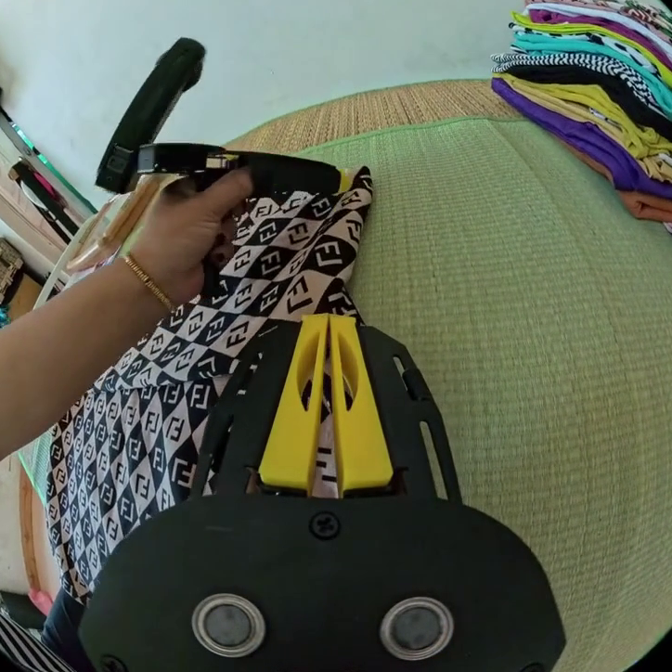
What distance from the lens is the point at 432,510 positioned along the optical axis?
4.9 cm

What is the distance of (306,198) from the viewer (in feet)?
1.02

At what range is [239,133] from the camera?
1.995 feet

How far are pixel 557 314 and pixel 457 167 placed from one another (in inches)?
8.95

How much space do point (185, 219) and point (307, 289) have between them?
11.5cm

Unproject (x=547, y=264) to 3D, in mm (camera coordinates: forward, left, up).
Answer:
(191, -197, 63)

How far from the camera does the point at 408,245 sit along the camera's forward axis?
252mm

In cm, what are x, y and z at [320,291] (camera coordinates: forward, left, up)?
(22.0, 1.3, 3.7)

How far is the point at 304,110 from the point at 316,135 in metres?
0.21

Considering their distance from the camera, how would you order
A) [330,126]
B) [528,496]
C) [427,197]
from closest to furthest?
[528,496] < [427,197] < [330,126]

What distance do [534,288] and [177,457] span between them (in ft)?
1.19

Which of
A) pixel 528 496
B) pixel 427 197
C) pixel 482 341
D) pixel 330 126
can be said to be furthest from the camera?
pixel 330 126

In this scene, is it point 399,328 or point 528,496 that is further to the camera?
point 399,328

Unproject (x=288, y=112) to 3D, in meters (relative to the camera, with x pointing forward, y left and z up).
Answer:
(0.556, 0.129, 0.614)

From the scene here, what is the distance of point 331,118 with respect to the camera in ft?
1.49

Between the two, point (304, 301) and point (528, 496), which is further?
point (304, 301)

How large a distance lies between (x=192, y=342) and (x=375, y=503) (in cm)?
28.8

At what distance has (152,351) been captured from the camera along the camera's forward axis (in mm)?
300

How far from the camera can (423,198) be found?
0.895 ft

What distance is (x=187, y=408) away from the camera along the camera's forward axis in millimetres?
236

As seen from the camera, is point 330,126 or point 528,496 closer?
point 528,496

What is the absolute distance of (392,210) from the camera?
0.28 metres

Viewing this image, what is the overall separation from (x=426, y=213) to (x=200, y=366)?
294mm
